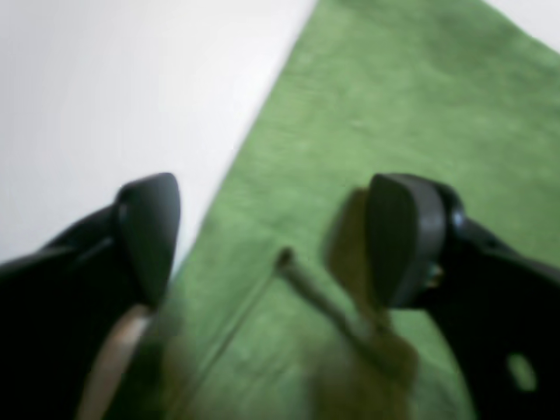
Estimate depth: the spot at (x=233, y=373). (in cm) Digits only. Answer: 11.8
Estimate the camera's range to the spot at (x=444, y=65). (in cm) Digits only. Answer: 13.7
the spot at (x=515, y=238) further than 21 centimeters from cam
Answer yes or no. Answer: no
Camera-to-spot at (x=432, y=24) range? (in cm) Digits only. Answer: 13.7
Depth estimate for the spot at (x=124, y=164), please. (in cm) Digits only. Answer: 13.3
